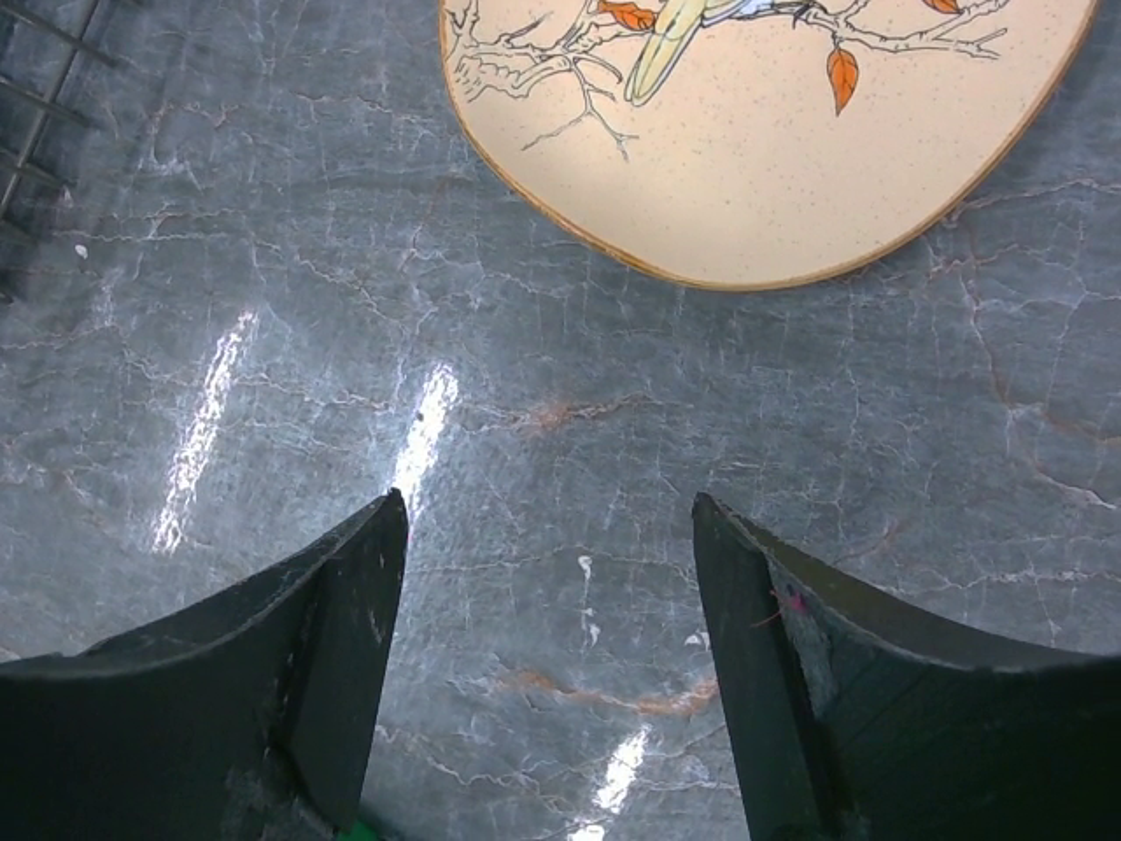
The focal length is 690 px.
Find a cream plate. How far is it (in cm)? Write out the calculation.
Pixel: (754, 141)
Edges: (473, 145), (1011, 145)
Size in the image = 1011 - 473 = 538 px
Physical size ≈ 16.4 cm
Depth = focal length × physical size / size in the image = 690 × 16.4 / 538 = 21.0 cm
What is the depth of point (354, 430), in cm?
27.4
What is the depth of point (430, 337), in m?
0.267
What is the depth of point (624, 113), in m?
0.240
